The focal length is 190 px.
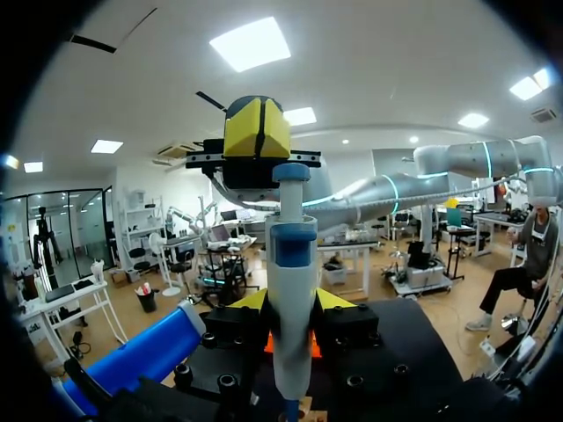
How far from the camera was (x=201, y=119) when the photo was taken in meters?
2.332

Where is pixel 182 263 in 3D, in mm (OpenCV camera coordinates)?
(-1394, 559, 2090)

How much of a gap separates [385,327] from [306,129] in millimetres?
3686

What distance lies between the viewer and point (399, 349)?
35.4 centimetres

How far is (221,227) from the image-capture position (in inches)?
90.12

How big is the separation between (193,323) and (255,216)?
549.1 centimetres

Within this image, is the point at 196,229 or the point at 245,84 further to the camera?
the point at 196,229

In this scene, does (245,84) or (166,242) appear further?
(166,242)

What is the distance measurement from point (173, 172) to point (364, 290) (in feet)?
18.485

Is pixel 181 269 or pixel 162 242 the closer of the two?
pixel 181 269

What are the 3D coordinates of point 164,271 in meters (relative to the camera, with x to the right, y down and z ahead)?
(-2.417, 0.985, 2.923)

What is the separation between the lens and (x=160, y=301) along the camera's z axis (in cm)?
203.6

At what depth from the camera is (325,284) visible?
8.043 ft

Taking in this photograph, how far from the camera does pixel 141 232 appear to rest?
3.465 m

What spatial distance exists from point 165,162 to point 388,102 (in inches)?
189.27

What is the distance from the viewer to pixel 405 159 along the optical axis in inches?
74.06

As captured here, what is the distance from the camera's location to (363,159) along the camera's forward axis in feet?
15.607

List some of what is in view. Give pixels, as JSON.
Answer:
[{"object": "white-and-blue pipette", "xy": [292, 263]}]
